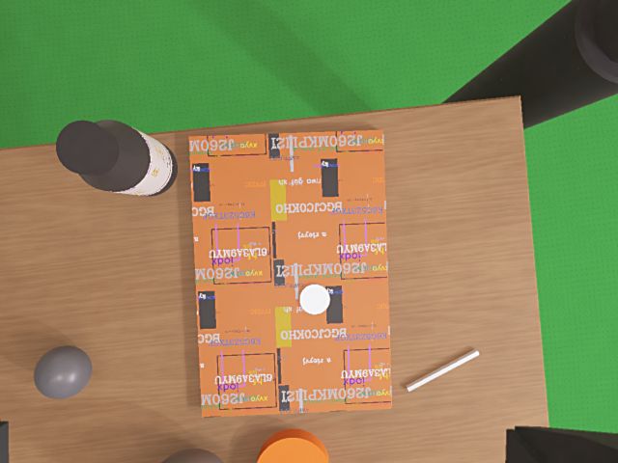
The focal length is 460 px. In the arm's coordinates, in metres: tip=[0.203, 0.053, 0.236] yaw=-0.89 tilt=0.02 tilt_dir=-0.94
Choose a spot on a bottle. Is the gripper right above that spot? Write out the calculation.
Bottle: at (117, 157)
Going straight down, the gripper lands at: (288, 279)
Offset right in the image ≈ -0.099 m
Offset up in the image ≈ 0.083 m
Image right, in the arm's axes = (cos(yaw), sin(yaw)) = (cos(-0.89), sin(-0.89)) = (0.629, -0.777)
Image up, in the arm's axes = (-sin(yaw), cos(yaw)) = (0.777, 0.629)
Move = offset right × image right + offset up × image up = -0.099 × (0.629, -0.777) + 0.083 × (0.777, 0.629) = (0.002, 0.129) m
Target = tip + move = (0.203, 0.053) + (0.002, 0.129) = (0.205, 0.182) m
Distance to move = √(0.002² + 0.129²) = 0.129 m
Lined up (within 0.02 m)? 0.129 ≥ 0.02, so no
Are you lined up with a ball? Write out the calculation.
Ball: at (63, 372)
Going straight down, the gripper lands at: (288, 279)
Offset right in the image ≈ -0.163 m
Offset up in the image ≈ -0.068 m
Image right, in the arm's axes = (cos(yaw), sin(yaw)) = (cos(-0.89), sin(-0.89)) = (0.629, -0.777)
Image up, in the arm's axes = (-sin(yaw), cos(yaw)) = (0.777, 0.629)
Move = offset right × image right + offset up × image up = -0.163 × (0.629, -0.777) + (-0.068) × (0.777, 0.629) = (-0.155, 0.084) m
Target = tip + move = (0.203, 0.053) + (-0.155, 0.084) = (0.048, 0.137) m
Distance to move = √((-0.155)² + 0.084²) = 0.176 m
Lined up (within 0.02 m)? 0.176 ≥ 0.02, so no
